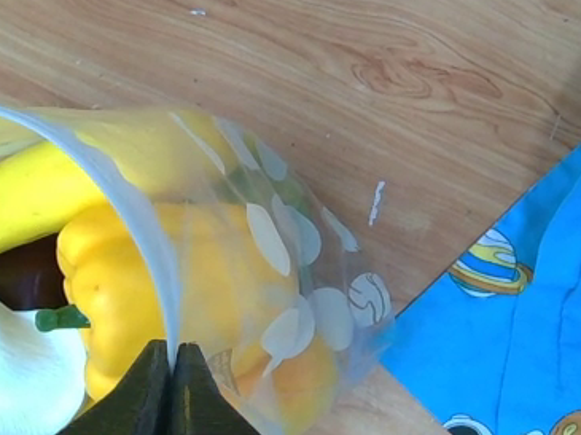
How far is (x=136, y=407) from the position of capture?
0.096 metres

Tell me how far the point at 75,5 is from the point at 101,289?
0.260 meters

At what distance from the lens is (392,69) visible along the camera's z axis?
37.4 cm

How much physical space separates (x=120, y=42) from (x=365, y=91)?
15.2 cm

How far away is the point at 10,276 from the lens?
0.802ft

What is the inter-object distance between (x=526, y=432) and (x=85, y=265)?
266 millimetres

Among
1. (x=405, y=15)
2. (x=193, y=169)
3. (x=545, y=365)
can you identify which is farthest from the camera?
(x=405, y=15)

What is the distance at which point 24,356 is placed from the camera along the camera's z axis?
22.8 cm

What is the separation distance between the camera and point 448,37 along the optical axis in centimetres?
37.4

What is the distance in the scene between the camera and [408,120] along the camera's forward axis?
0.371 m

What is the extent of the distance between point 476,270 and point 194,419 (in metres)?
0.295

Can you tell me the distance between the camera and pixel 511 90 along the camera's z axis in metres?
0.370

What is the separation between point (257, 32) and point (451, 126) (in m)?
0.125

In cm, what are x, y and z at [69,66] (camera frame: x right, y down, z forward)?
(-13.9, -9.5, 38.4)

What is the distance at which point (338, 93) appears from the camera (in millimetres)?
374

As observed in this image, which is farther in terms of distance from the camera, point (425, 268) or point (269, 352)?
point (425, 268)

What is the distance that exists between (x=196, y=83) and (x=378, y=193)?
0.126 meters

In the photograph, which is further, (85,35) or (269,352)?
(85,35)

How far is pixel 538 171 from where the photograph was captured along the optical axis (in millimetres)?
366

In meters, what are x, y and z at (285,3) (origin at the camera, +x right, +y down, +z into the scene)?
(-0.004, -0.125, 0.380)

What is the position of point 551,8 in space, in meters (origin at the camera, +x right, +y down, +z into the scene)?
(0.140, -0.112, 0.372)

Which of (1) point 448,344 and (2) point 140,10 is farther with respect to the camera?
(2) point 140,10

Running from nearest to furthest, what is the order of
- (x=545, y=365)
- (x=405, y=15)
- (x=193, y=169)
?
(x=193, y=169) < (x=545, y=365) < (x=405, y=15)
